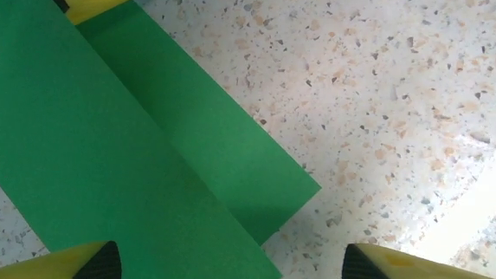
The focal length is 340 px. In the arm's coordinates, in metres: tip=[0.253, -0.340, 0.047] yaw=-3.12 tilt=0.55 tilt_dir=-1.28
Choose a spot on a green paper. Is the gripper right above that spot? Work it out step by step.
Green paper: pixel (252, 175)
Going straight down, the gripper lands at: (245, 231)
Gap right in the image ≈ 0.002 m
Gap up in the image ≈ 0.022 m
Image right, in the arm's axes = (cos(yaw), sin(yaw)) = (cos(-3.12), sin(-3.12)) = (-1.000, -0.022)
Image up, in the arm's axes = (-sin(yaw), cos(yaw)) = (0.022, -1.000)
Move = gap right * image right + gap up * image up = 0.002 * (-1.000, -0.022) + 0.022 * (0.022, -1.000) = (-0.002, -0.022) m
Target = tip + move = (0.253, -0.340) + (-0.002, -0.022) = (0.251, -0.362) m
Distance to move = sqrt((-0.002)^2 + (-0.022)^2) = 0.022 m
Lined up (within 0.02 m)? 0.022 >= 0.02, so no
